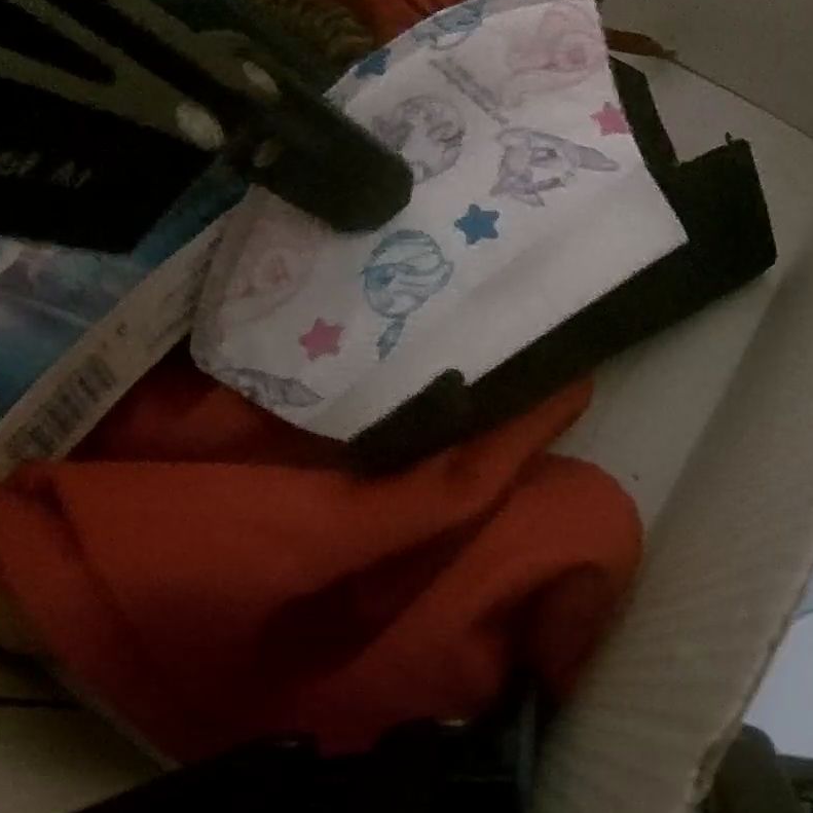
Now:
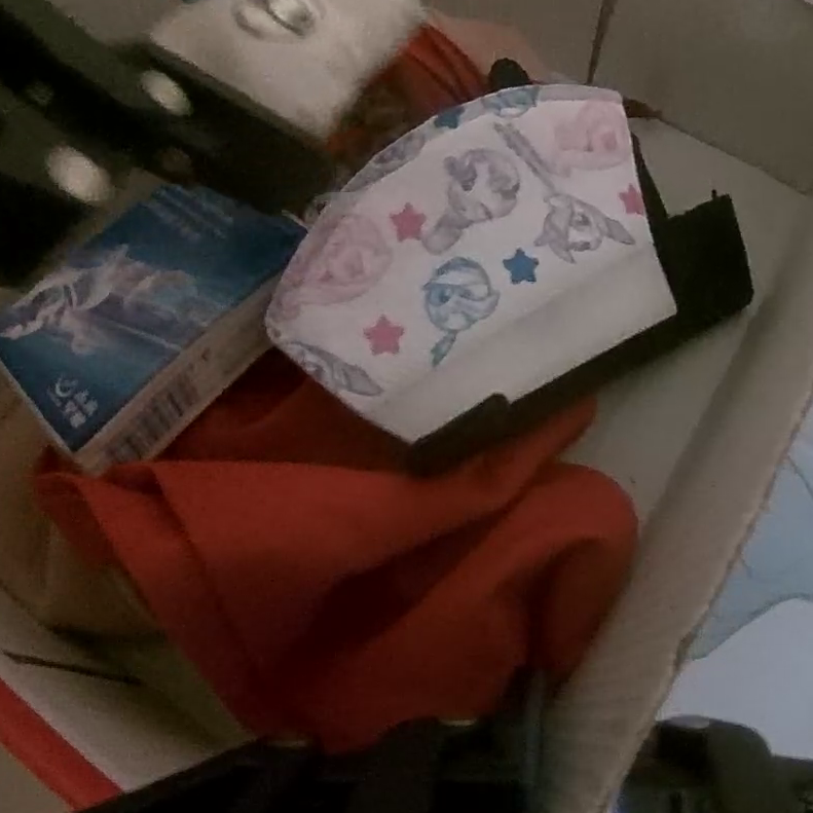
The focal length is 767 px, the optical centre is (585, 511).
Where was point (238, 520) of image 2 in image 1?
[149, 541]
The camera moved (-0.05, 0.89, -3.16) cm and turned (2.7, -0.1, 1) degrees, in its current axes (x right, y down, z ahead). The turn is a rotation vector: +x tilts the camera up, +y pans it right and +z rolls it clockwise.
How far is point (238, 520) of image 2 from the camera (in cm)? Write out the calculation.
In image 1: (149, 541)
Lens distortion: too large to triangulate
Depth by eye ≈ 13.5 cm
